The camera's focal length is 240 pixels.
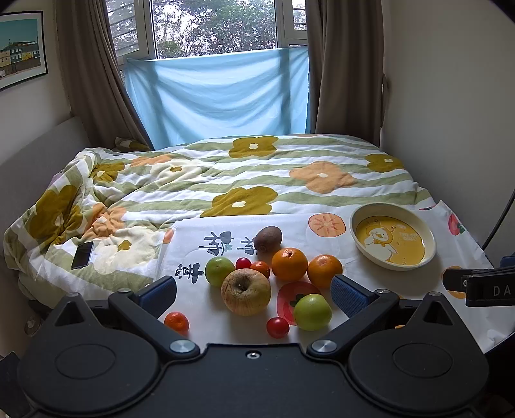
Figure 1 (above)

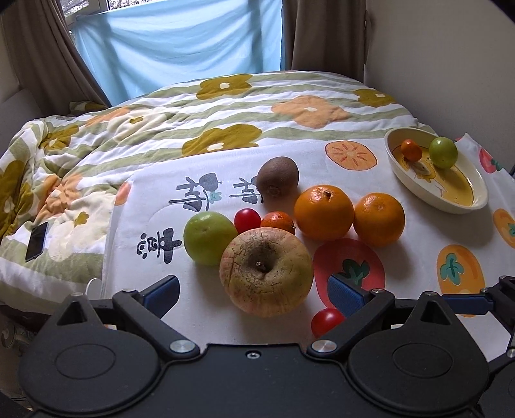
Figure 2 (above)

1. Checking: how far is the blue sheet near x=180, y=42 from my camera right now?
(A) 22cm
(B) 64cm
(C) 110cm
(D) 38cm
C
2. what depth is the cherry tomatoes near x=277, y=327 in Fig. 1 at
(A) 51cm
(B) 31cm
B
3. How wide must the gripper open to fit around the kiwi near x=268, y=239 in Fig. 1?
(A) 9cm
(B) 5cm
B
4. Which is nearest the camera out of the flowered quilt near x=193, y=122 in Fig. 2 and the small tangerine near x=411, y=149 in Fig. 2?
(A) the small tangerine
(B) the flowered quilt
A
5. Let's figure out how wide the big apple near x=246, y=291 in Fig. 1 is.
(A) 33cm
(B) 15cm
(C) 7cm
C
